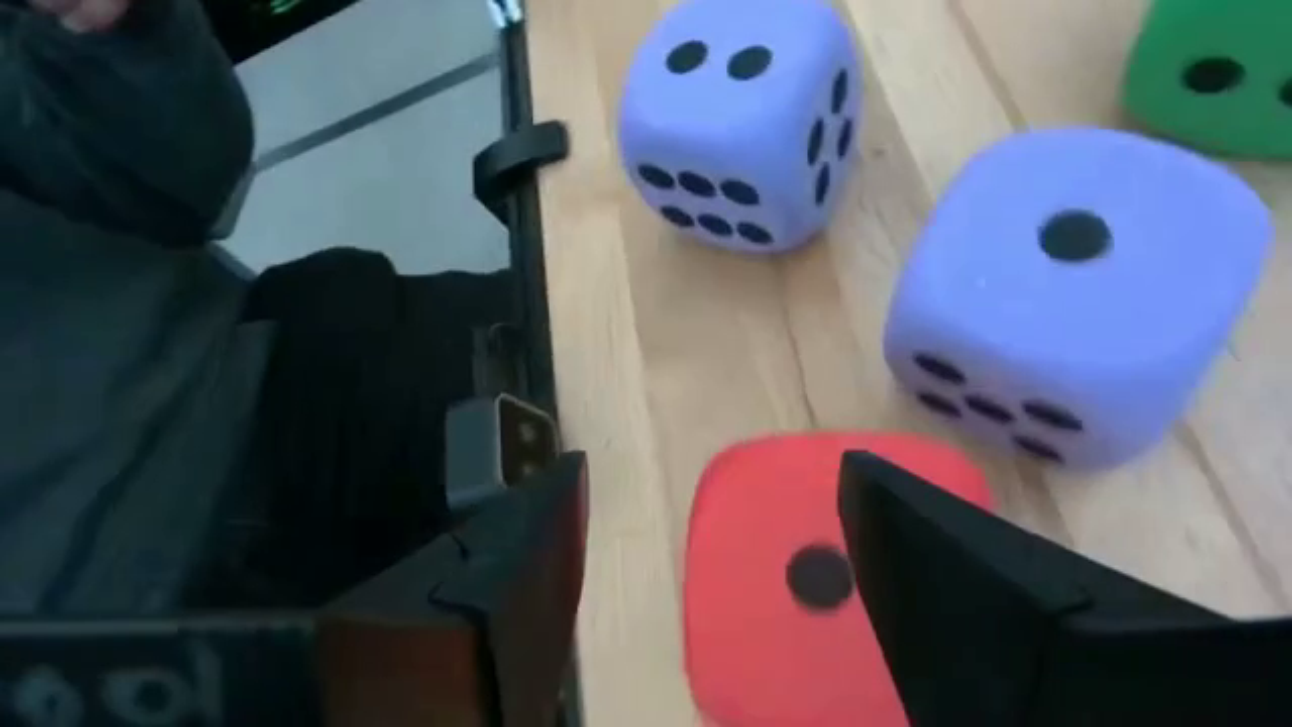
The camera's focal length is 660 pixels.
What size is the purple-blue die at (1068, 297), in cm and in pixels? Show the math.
Physical size ≈ 9.9 cm
Edge pixels: (993, 439), (1151, 141)
Apparent size = sqrt((1151 - 993)^2 + (439 - 141)^2) = 337 px
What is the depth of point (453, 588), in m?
0.062
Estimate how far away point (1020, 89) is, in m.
0.284
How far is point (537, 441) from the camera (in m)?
0.279
